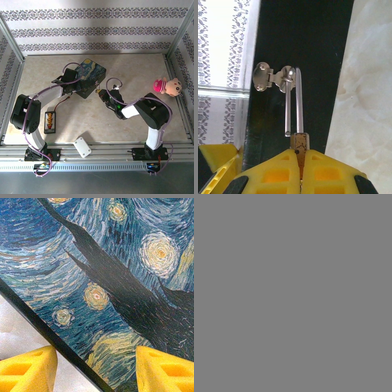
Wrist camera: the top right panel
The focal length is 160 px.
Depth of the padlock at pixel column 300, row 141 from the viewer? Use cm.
~9.0 centimeters.
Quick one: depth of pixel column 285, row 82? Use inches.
~5.0 inches.
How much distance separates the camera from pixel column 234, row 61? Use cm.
~61.0 centimeters.
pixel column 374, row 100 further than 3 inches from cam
Yep.
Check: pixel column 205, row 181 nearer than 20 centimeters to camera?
Yep.
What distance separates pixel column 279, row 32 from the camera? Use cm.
~12.2 centimeters.
